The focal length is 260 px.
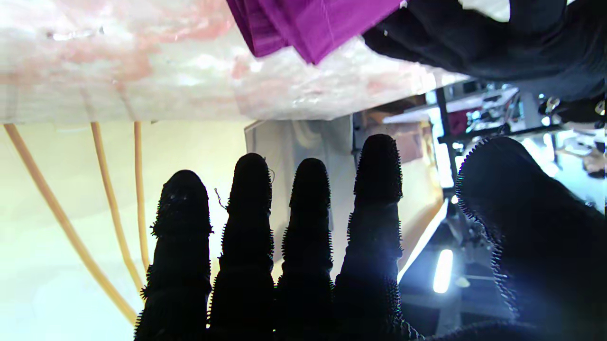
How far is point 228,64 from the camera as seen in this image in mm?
295

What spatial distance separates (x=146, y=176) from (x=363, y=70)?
42.8 centimetres

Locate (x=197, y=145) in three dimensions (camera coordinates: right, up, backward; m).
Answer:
(-0.219, 0.060, -0.556)

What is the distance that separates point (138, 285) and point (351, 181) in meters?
0.78

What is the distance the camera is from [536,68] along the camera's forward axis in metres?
0.15

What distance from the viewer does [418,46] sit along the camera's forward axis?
7.02 inches

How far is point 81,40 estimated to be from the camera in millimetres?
191

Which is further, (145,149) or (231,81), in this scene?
(145,149)

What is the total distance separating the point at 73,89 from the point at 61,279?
0.28m

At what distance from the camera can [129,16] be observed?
0.582 feet

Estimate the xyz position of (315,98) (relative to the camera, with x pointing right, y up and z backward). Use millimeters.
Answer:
(35, 160, -552)

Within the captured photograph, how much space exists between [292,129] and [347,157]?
1.074 feet

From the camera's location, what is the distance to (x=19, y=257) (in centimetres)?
34.2

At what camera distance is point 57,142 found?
384mm

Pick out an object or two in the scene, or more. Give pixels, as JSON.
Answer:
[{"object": "shorts", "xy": [308, 23]}]

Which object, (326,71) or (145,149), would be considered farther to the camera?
(145,149)

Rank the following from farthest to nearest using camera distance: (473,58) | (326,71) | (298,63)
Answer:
(326,71)
(298,63)
(473,58)

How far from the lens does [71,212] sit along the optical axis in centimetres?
39.1
